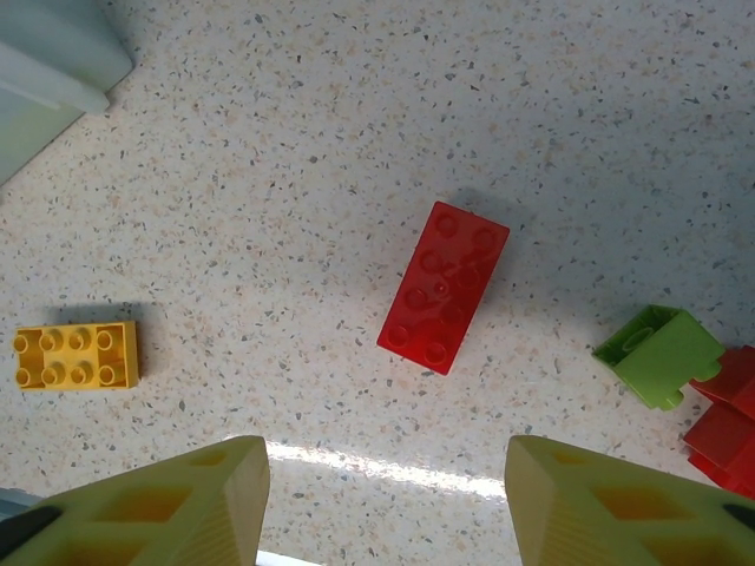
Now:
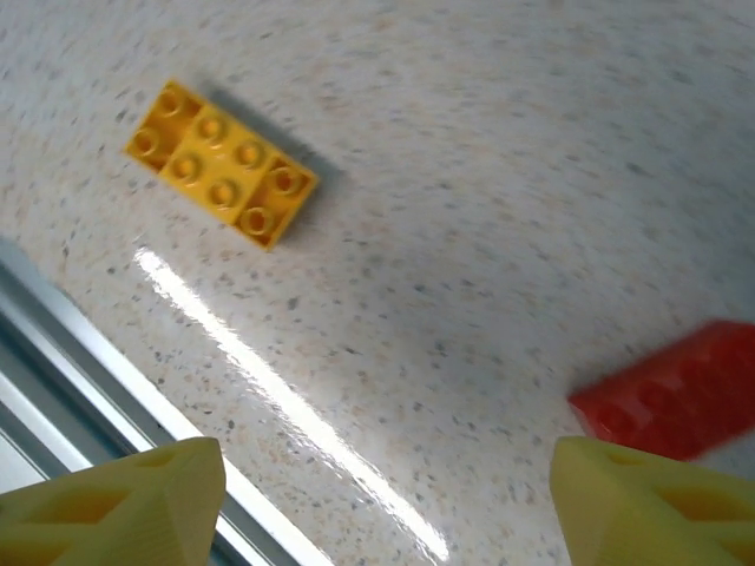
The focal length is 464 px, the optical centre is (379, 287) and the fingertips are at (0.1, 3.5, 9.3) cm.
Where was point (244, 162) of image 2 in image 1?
[76, 347]
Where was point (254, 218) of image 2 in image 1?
[103, 375]
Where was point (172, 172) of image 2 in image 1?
[46, 382]
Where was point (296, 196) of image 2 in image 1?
[122, 342]
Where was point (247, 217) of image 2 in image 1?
[102, 376]
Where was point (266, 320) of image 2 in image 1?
[174, 428]
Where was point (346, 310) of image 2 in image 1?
[213, 386]
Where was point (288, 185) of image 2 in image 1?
[109, 340]
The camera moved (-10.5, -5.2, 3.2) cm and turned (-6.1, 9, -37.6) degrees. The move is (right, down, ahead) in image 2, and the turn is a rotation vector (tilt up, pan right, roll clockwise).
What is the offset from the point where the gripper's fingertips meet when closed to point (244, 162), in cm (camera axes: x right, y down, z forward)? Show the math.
Match in image 1: (76, 347)
Lens distortion: small
Corrected for the turn = (76, 347) rotated by (6.1, -9, 37.6) degrees = (6, 55)
Disparity in x = 6 − 244 = -238 px
Pixels from centre = 6 − 379 = -373 px
Depth = (focal length × move right − pixels from centre × move ahead) / disparity = (464 × (-10.5) − (-373) × 3.2) / (-238) = (-4872 − (-1193.6)) / (-238) = -3678.4 / (-238) = 15.5 cm
Right of the camera = (x − centre x) × depth / focal length = (244 − 379) × 15.5 / 464 = -4.5 cm
Down from the camera = (y − centre y) × depth / focal length = (162 − 287) × 15.5 / 464 = -4.2 cm
From the fingertips = (right, down, depth) − fingertips = (-4.5, -4.2, 15.5) − (0.1, 3.5, 9.3) = (-4.6, -7.7, 6.2) cm
Between the fingers? no
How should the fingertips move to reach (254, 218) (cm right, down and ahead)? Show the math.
Match in image 1: (103, 375)
Lens distortion: small
Corrected for the turn = (103, 375) rotated by (6.1, -9, 37.6) degrees = (16, 101)
Disparity in x = 16 − 254 = -238 px
Pixels from centre = 16 − 379 = -363 px
Depth = (focal length × move right − pixels from centre × move ahead) / disparity = (464 × (-10.5) − (-363) × 3.2) / (-238) = (-4872 − (-1161.6)) / (-238) = -3710.4 / (-238) = 15.6 cm
Right of the camera = (x − centre x) × depth / focal length = (254 − 379) × 15.6 / 464 = -4.2 cm
Down from the camera = (y − centre y) × depth / focal length = (218 − 287) × 15.6 / 464 = -2.3 cm
From the fingertips = (right, down, depth) − fingertips = (-4.2, -2.3, 15.6) − (0.1, 3.5, 9.3) = (-4.3, -5.8, 6.3) cm
Between the fingers? no
